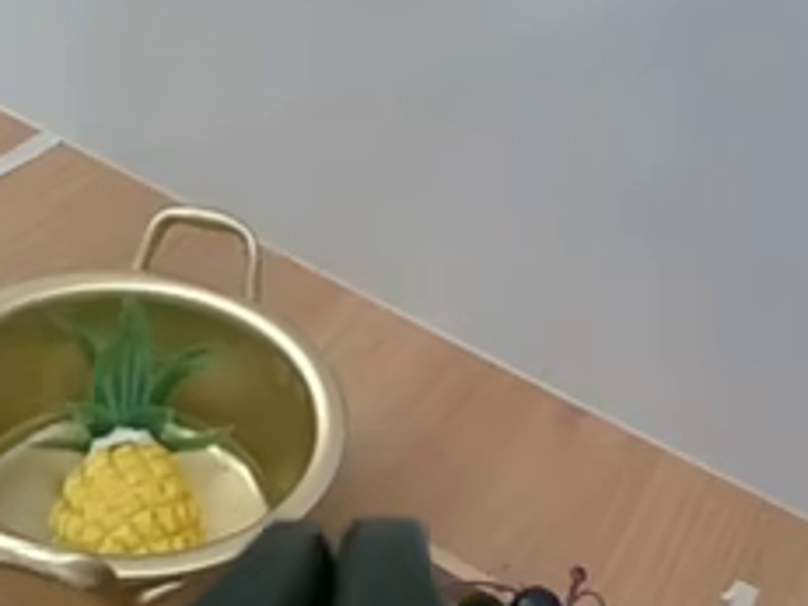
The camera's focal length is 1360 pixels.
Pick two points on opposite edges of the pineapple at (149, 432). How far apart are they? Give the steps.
True size ≈ 5.7 cm
Edge pixels: (73, 418), (207, 444)
Size in pixels = √((207 − 73)² + (444 − 418)²) = 136 px
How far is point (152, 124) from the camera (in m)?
0.737
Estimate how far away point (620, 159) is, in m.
0.612
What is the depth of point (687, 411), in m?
0.655
